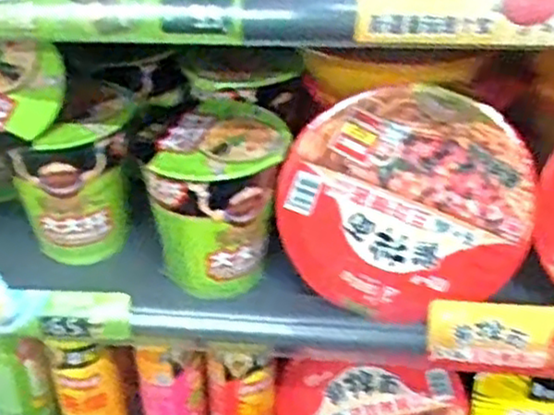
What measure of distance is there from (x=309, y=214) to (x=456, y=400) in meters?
0.29

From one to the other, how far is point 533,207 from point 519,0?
0.18 metres

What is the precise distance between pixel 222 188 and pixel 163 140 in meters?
0.06

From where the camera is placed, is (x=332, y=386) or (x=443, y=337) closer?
(x=443, y=337)

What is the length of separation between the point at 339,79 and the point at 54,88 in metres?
0.22

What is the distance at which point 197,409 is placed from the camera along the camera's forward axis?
2.388 ft

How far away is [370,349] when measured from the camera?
0.60 m

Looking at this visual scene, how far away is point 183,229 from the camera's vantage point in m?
0.55

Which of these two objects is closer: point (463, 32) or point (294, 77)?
point (463, 32)

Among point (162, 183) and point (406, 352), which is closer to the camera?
point (162, 183)

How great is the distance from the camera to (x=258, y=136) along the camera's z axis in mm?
560

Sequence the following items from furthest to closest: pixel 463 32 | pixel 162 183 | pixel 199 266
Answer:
pixel 199 266, pixel 162 183, pixel 463 32

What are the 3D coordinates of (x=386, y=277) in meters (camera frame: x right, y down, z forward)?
(0.085, 0.055, 0.576)

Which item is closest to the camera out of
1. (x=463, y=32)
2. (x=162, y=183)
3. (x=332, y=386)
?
(x=463, y=32)

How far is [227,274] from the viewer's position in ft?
1.91

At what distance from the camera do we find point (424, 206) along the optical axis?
1.833 feet

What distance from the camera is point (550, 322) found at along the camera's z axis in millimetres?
574

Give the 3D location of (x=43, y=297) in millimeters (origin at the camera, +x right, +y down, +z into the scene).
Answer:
(-197, 76, 599)

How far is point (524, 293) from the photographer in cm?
57.4

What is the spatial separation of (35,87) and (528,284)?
0.40 meters

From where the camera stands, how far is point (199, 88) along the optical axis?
0.65m

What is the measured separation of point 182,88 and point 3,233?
24.3 cm

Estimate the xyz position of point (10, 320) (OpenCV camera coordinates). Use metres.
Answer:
(-0.227, 0.097, 0.603)
